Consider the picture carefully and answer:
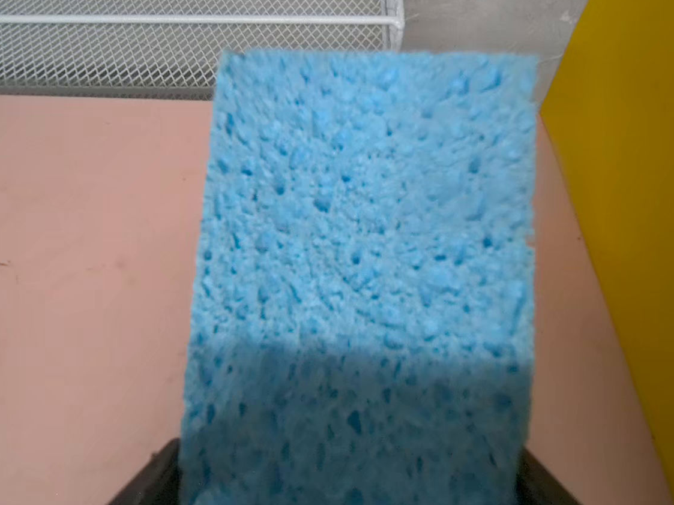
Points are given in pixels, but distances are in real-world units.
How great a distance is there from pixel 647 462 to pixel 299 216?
0.364 feet

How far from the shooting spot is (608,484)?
10.4 cm

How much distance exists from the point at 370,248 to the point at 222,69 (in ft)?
0.132

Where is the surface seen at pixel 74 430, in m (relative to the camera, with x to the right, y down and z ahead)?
(-0.072, 0.045, 0.116)

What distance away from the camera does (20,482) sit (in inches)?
4.32

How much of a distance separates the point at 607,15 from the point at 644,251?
78 mm

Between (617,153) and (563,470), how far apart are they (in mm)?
90

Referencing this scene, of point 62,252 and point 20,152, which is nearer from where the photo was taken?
point 62,252

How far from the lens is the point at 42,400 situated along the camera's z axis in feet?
0.394

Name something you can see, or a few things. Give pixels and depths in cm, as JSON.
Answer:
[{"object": "blue sponge", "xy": [357, 241], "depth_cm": 6.9}]

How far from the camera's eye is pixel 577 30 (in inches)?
5.87

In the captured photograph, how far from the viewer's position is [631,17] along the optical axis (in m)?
0.119

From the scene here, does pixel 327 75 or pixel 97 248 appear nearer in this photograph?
pixel 327 75

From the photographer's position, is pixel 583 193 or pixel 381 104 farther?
pixel 583 193

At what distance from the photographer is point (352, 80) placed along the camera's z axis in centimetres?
7.1

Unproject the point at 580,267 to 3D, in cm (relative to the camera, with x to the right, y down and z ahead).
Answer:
(8.4, 0.4, 13.7)

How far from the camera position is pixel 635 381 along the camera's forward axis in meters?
0.116

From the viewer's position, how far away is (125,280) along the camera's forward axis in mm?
139
